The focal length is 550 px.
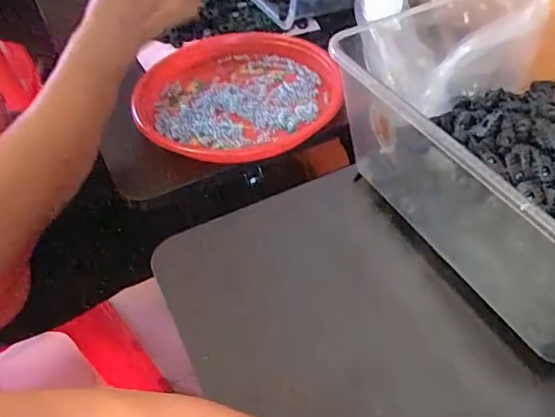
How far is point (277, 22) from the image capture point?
759mm

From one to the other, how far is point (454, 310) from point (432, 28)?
1.207 feet

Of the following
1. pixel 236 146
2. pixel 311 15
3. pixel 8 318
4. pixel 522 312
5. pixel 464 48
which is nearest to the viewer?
pixel 522 312

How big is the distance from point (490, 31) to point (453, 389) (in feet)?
1.136

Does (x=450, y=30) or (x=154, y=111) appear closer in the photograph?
(x=154, y=111)

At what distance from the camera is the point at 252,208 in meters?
0.527

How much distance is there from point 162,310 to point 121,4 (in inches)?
39.66

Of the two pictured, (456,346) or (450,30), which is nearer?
(456,346)

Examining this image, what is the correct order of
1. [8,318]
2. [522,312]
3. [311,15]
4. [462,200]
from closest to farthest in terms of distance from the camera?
[522,312] < [462,200] < [8,318] < [311,15]

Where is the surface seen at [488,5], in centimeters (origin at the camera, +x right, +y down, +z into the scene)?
(24.7, -23.7, 63.6)

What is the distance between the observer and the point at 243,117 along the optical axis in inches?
24.49

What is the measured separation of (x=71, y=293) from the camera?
72.4 cm

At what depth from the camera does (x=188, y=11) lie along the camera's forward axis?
0.592 meters

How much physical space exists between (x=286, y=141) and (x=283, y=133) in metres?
0.016

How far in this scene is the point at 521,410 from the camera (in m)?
0.451

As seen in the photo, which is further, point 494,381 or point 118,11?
point 118,11

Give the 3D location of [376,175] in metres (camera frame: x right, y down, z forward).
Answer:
(0.096, -0.032, 0.528)

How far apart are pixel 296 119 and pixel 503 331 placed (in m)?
0.318

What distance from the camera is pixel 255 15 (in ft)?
2.658

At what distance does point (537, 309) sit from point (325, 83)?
37.5 cm

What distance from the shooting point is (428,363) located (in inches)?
18.93

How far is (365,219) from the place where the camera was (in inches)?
20.00

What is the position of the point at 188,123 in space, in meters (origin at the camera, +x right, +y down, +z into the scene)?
(-0.101, -0.097, 0.619)
